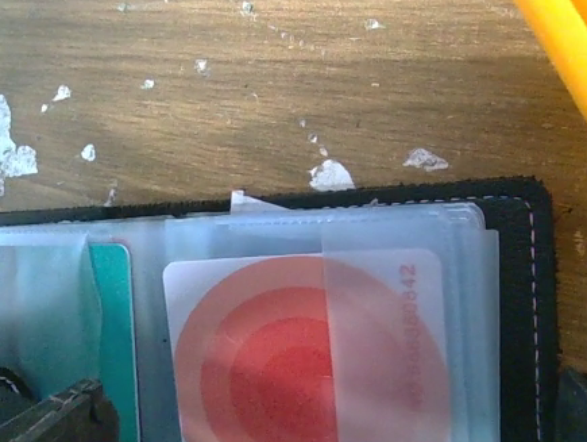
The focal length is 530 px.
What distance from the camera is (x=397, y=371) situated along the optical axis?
0.09 metres

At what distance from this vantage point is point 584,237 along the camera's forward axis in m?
0.09

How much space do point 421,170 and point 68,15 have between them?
0.10 m

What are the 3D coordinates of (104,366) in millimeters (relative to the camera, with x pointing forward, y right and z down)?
(122, -43, 33)

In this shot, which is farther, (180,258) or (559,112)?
(180,258)

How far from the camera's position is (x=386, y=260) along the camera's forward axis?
0.301 ft

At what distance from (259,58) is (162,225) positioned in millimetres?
42

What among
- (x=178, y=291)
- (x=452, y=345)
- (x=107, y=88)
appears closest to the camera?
(x=452, y=345)

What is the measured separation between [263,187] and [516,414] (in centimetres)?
6.8

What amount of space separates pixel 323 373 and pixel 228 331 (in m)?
0.02

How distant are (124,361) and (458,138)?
0.09 meters

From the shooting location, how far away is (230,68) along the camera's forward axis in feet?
0.40

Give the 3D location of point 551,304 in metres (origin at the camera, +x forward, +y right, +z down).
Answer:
(0.090, 0.046, 0.015)

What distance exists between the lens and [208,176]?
12.4 centimetres

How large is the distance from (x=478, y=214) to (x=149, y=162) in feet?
0.26

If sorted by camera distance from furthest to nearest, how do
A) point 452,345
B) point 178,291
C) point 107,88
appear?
1. point 107,88
2. point 178,291
3. point 452,345

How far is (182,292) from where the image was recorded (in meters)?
0.11

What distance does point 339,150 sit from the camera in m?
0.11

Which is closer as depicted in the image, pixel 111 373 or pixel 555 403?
pixel 555 403

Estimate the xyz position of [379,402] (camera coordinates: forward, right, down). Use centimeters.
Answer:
(9.4, 1.6, 3.2)

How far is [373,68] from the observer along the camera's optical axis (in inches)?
4.21

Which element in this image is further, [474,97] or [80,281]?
[80,281]

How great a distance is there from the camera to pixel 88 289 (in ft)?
0.40
